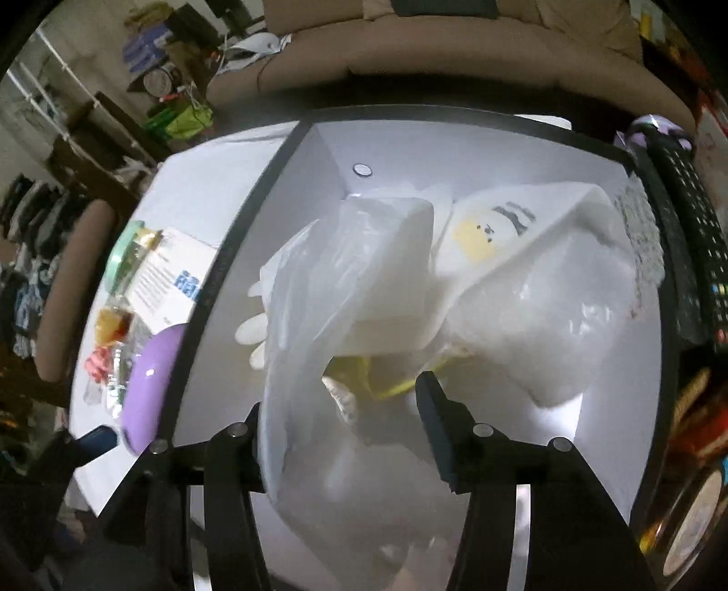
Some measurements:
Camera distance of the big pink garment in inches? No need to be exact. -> I don't see a big pink garment.
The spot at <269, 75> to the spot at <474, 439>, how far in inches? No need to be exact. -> Around 41 inches, point to point.
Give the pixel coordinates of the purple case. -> <150, 378>
